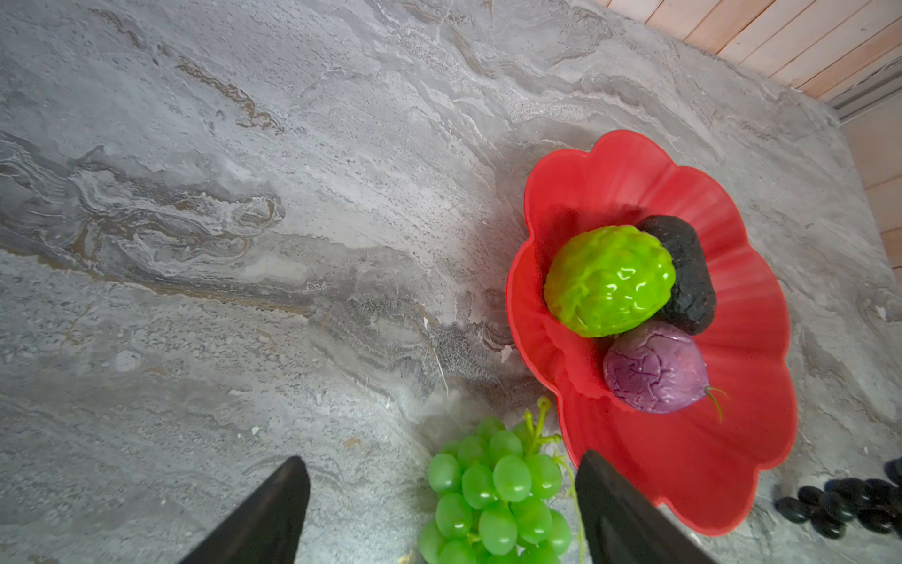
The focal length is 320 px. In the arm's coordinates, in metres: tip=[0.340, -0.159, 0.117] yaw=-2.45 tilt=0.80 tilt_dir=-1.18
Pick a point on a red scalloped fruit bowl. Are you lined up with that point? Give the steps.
Red scalloped fruit bowl: pixel (693, 461)
Going straight down, the gripper lands at: (386, 433)
Error right in the picture ≈ 0.209 m
Error up in the picture ≈ -0.021 m
Picture right, in the arm's axes = (cos(yaw), sin(yaw)) = (cos(-2.45), sin(-2.45)) = (-0.770, -0.638)
Picture up, in the arm's axes = (-sin(yaw), cos(yaw)) = (0.638, -0.770)
Move = error right * picture right + error up * picture up = 0.209 * (-0.770, -0.638) + (-0.021) * (0.638, -0.770) = (-0.174, -0.117) m
Goal = tip + move = (0.340, -0.159) + (-0.174, -0.117) = (0.166, -0.276) m
Length of the move = sqrt((-0.174)^2 + (-0.117)^2) = 0.210 m
Lined up (within 0.02 m)? 0.210 >= 0.02, so no
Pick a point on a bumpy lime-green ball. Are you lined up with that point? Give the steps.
Bumpy lime-green ball: pixel (609, 280)
Going straight down, the gripper lands at: (386, 433)
Error right in the picture ≈ 0.121 m
Error up in the picture ≈ 0.082 m
Picture right, in the arm's axes = (cos(yaw), sin(yaw)) = (cos(-2.45), sin(-2.45)) = (-0.770, -0.638)
Picture up, in the arm's axes = (-sin(yaw), cos(yaw)) = (0.638, -0.770)
Move = error right * picture right + error up * picture up = 0.121 * (-0.770, -0.638) + 0.082 * (0.638, -0.770) = (-0.041, -0.140) m
Goal = tip + move = (0.340, -0.159) + (-0.041, -0.140) = (0.299, -0.299) m
Length of the move = sqrt((-0.041)^2 + (-0.140)^2) = 0.146 m
Lined up (within 0.02 m)? 0.146 >= 0.02, so no
